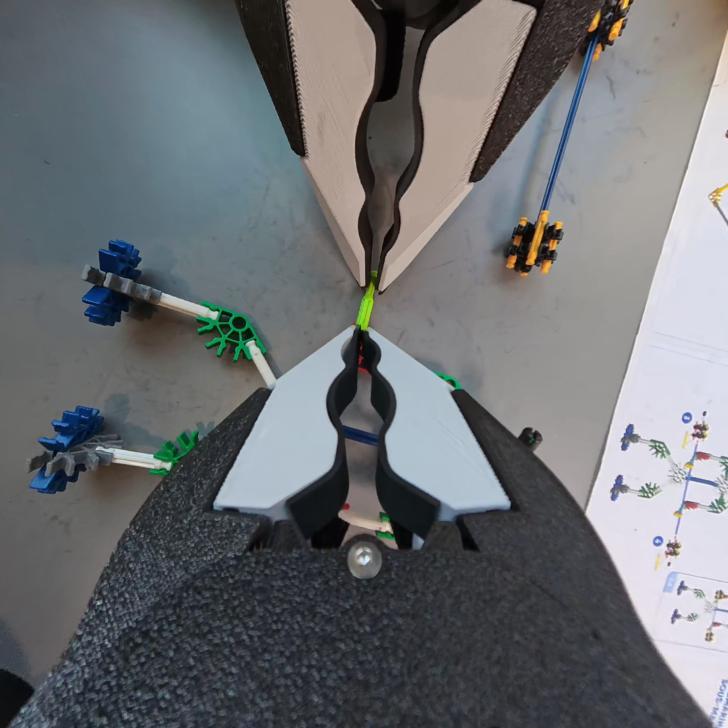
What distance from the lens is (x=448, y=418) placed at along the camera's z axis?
0.283 feet

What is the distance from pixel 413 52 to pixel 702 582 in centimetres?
34.9

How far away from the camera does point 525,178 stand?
6.47 inches

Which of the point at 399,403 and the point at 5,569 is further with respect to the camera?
the point at 5,569

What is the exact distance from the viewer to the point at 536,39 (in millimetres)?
78

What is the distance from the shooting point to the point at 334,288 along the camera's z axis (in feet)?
0.532

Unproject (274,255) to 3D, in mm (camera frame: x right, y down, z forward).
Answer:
(-47, -56, 159)

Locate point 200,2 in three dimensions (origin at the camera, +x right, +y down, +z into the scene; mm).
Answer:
(-79, -174, 147)

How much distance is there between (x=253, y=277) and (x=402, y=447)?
4.91 inches

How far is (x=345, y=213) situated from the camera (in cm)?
12.1

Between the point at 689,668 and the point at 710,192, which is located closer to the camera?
the point at 710,192

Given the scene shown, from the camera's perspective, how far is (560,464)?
0.179 metres

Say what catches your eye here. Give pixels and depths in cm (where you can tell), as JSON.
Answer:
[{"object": "rod", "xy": [366, 308], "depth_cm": 15.8}, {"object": "red connector", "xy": [361, 358]}]

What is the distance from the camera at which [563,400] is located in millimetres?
176

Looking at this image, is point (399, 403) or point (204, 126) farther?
point (204, 126)

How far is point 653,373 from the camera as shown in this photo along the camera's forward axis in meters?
0.178

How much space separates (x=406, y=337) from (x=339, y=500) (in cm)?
10.7

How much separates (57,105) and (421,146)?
17.9 cm
